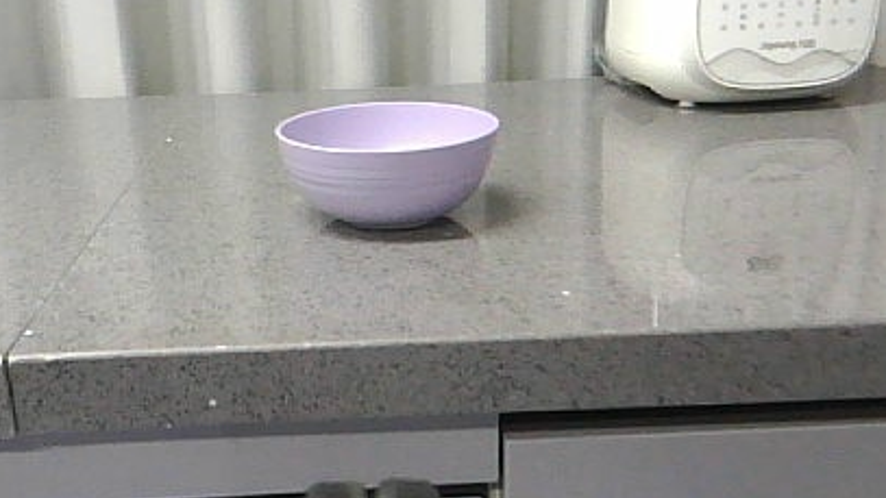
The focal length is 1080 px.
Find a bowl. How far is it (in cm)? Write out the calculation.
Position in the image: (382, 164)
Opposite edges: (286, 164), (486, 164)
Span in pixels = 486 - 286 = 200 px
True span ≈ 11.5 cm
Depth = focal length * true span / span in pixels = 1080 * 11.5 / 200 = 62.1 cm
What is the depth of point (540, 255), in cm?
59.0
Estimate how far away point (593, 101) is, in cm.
98.3
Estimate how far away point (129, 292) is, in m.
0.561
